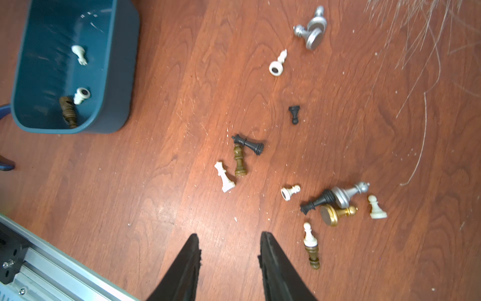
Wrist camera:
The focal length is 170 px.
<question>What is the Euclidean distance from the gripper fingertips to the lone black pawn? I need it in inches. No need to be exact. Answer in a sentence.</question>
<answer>The gap from the gripper tips to the lone black pawn is around 7 in.</answer>
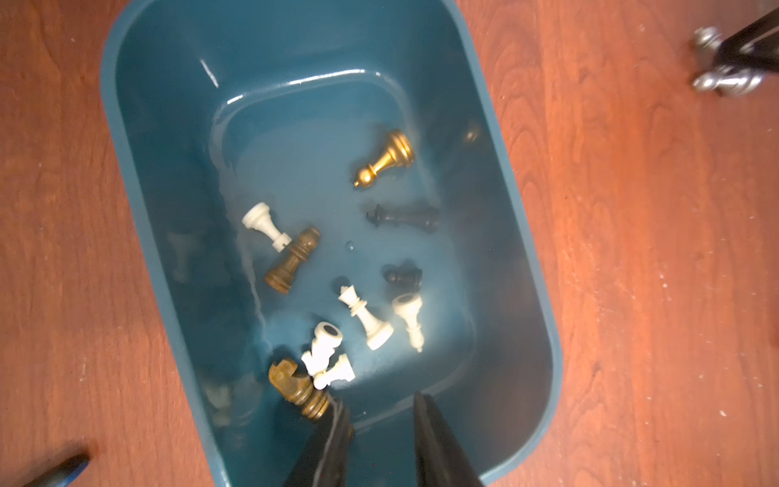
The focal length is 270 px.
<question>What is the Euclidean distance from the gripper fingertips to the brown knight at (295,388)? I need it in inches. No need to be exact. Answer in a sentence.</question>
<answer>The gap from the gripper tips to the brown knight at (295,388) is around 4 in.</answer>
